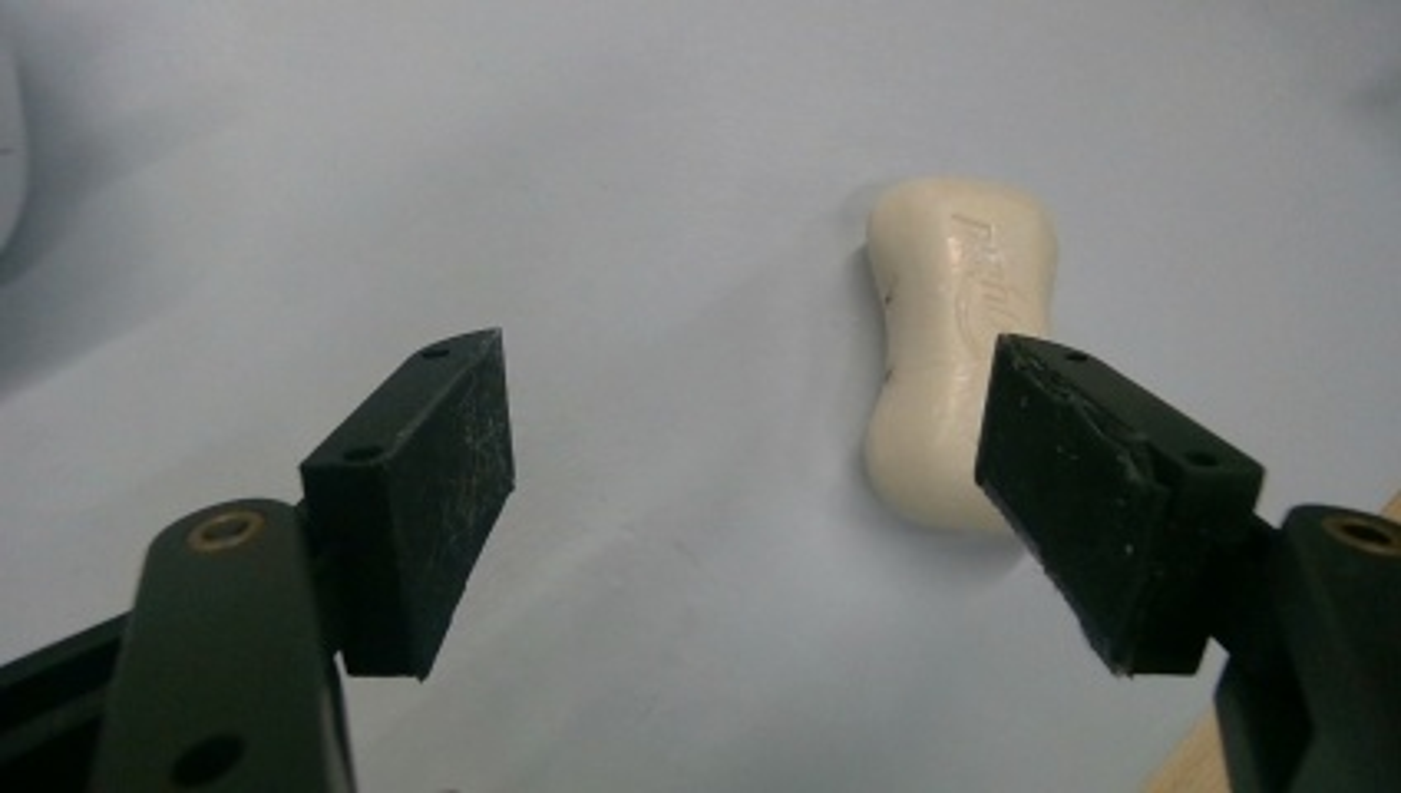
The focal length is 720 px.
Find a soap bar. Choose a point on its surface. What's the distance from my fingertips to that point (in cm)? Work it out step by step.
Where the fingertips would meet: at (732, 365), depth ≈ 10.8 cm
Soap bar: at (959, 236), depth ≈ 17.6 cm
Forward = object depth − fingertip depth = 17.6 − 10.8 = 6.8 cm
Right of the fingertips ≈ 5.9 cm
Down from the fingertips ≈ -3.5 cm
Straight-line distance = √(forward² + right² + down²) = √(6.8² + 5.9² + (-3.5)²) = 9.7 cm
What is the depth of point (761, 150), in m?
0.215
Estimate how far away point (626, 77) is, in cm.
21.9
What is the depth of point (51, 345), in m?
0.172
